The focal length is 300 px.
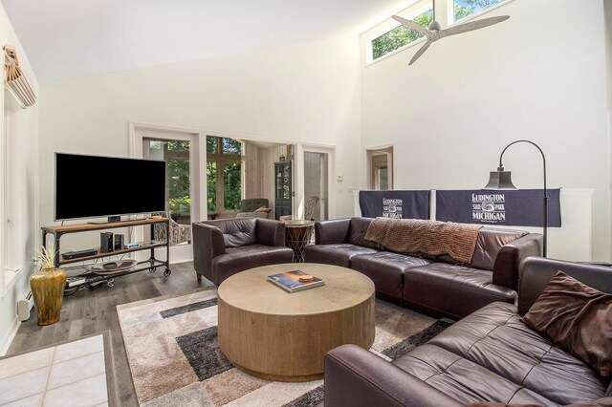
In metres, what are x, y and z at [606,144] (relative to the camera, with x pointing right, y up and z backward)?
(3.75, 0.73, -3.68)

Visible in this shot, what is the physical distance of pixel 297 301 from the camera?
1.85 metres

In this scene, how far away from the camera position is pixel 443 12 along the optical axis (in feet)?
17.6

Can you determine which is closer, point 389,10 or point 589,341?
point 589,341

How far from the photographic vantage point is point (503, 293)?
208cm

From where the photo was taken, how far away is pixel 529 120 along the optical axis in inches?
170

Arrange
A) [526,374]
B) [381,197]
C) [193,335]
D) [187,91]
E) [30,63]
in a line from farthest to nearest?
[381,197]
[187,91]
[30,63]
[193,335]
[526,374]

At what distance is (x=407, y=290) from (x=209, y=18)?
321cm

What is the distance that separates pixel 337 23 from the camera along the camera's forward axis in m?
4.74

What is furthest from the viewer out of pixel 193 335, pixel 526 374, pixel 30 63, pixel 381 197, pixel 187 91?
pixel 381 197

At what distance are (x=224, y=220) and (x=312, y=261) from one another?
49.3 inches

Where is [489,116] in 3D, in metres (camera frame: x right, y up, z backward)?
(2.94, 1.40, -4.73)

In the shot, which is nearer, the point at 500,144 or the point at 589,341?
the point at 589,341

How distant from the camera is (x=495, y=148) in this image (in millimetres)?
4668

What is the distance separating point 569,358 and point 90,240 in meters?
4.70

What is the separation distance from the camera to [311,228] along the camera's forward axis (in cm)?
459

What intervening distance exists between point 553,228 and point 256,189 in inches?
236

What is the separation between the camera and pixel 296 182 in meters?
5.94

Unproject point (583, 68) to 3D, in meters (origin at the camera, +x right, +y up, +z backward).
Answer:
(3.63, 1.77, -3.85)

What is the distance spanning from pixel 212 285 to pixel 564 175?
15.9 ft

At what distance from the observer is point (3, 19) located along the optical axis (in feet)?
6.84

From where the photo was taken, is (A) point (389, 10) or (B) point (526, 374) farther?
(A) point (389, 10)

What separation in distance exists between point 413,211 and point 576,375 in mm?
4094
